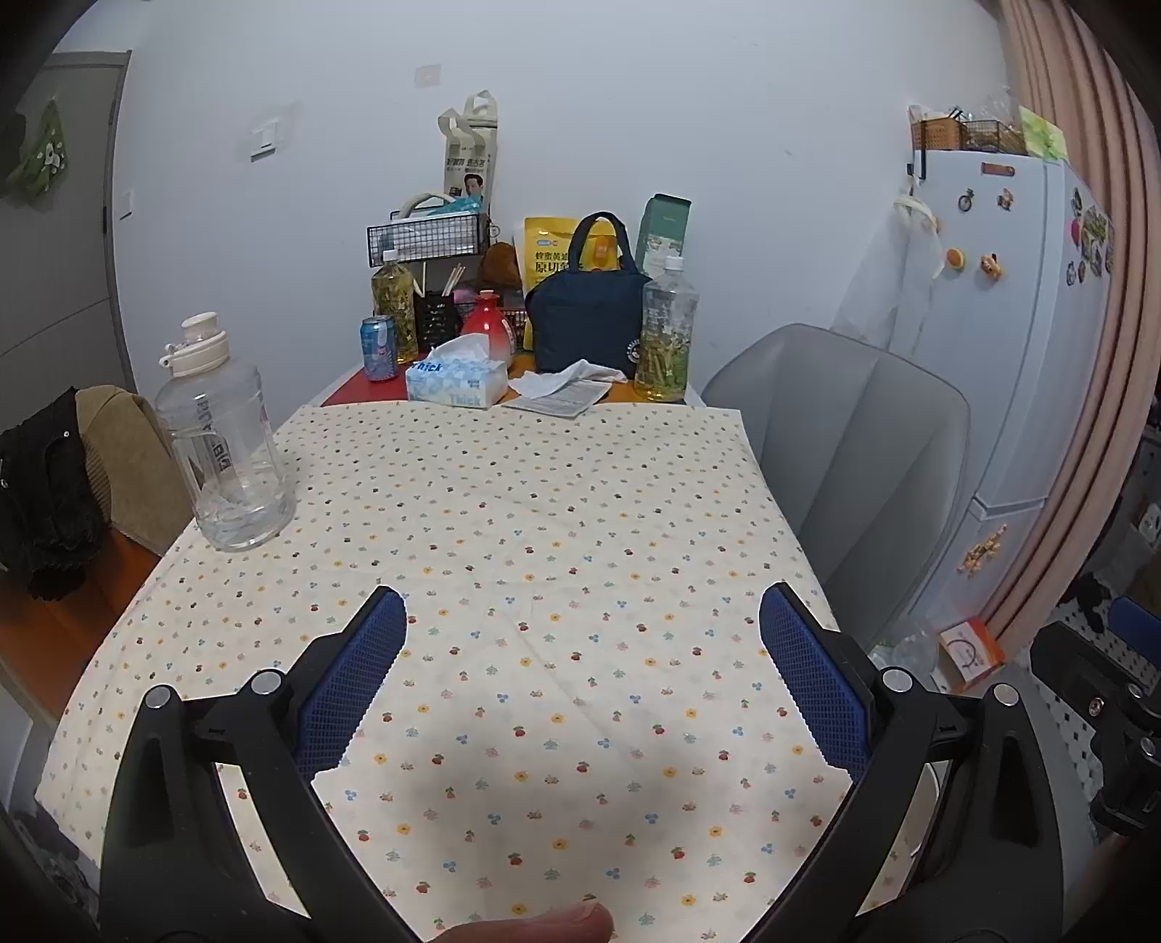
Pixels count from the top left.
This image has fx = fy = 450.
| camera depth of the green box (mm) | 892 |
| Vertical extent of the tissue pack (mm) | 62 |
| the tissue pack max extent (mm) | 157 |
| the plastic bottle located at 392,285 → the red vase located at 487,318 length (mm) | 224 |
